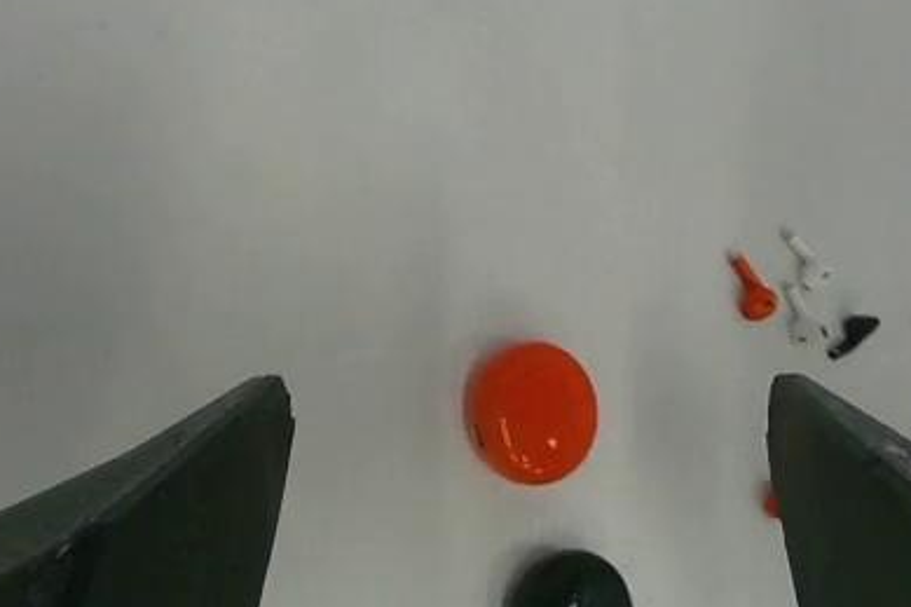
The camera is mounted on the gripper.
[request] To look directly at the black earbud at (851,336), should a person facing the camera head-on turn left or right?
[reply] left
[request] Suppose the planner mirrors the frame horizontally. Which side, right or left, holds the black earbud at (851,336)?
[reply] left
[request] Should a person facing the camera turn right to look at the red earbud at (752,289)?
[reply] no
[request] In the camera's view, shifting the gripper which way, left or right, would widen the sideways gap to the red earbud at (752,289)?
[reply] left
